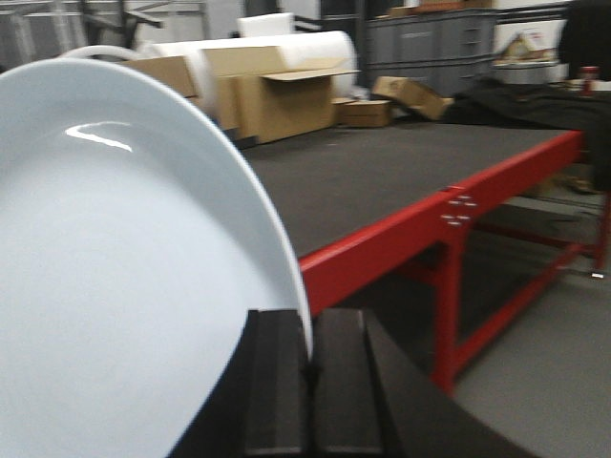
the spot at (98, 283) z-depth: 16.8 centimeters
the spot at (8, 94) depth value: 16.8 centimeters
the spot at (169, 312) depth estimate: 16.1 centimeters
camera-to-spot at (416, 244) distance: 102.3 centimeters
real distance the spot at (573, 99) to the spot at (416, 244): 117.2 centimeters
